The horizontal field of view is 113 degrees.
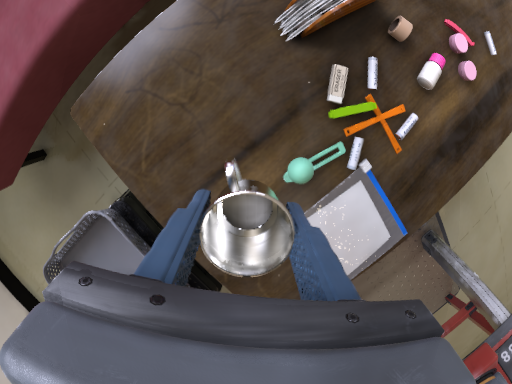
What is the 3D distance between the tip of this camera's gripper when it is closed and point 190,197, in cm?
20.3

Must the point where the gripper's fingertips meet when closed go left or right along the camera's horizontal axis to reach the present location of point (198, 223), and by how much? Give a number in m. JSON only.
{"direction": "left", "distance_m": 0.026}

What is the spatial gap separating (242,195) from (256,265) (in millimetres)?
60

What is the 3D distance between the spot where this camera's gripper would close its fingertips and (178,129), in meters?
0.21

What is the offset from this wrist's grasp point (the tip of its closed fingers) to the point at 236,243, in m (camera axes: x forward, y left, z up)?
(-0.005, 0.008, -0.026)

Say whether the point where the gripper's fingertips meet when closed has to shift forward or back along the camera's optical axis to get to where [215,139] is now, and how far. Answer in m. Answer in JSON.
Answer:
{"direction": "forward", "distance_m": 0.156}

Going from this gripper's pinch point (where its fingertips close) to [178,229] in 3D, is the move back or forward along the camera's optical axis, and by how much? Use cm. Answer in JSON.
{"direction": "back", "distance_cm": 7.7}

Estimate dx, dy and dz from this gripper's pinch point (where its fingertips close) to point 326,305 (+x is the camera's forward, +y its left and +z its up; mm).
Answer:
(-132, -29, -22)

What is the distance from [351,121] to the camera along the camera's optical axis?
36.2 cm

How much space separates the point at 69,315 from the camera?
4.9cm

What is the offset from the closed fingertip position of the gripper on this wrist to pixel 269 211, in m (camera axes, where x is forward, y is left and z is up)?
(0.007, -0.018, -0.002)

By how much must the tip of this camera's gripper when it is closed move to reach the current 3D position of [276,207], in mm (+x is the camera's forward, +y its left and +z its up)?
(1, -24, 2)

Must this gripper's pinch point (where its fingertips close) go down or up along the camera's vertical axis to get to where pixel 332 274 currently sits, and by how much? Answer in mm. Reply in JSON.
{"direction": "down", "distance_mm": 24}

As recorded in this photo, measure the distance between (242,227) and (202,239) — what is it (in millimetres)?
61

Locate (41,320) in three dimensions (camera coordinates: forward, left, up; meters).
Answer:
(0.044, 0.054, -0.032)

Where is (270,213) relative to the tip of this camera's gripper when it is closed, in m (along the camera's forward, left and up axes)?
(0.008, -0.019, -0.003)

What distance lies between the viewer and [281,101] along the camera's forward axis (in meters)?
0.35

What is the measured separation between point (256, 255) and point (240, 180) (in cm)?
5.7

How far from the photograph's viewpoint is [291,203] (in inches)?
8.00

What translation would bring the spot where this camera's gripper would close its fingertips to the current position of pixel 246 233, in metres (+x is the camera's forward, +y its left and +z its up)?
(0.009, 0.001, -0.021)
